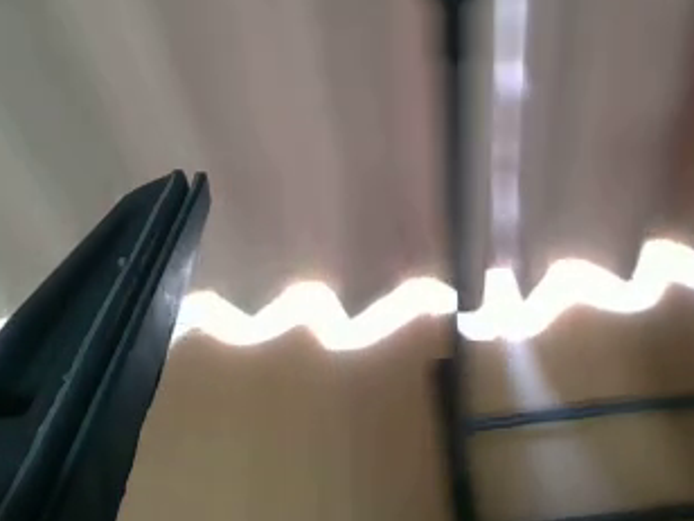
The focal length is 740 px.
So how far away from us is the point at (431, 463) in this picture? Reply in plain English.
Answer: Relative to the camera, the point at (431, 463) sits at a depth of 1078 millimetres.
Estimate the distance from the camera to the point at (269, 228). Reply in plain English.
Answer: The distance from the camera to the point at (269, 228) is 1093 millimetres.
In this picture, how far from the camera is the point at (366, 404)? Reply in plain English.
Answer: Along the camera's viewing axis, the point at (366, 404) is 1152 millimetres out.
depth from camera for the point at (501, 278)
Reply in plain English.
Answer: The estimated depth of the point at (501, 278) from the camera is 1153 millimetres.
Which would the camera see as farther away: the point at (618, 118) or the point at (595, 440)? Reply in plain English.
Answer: Of the point at (618, 118) and the point at (595, 440), the one farther from the camera is the point at (595, 440).
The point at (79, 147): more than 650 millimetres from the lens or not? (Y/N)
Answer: Y
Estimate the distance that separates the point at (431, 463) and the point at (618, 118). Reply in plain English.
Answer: The vector from the point at (431, 463) to the point at (618, 118) has a length of 554 millimetres.
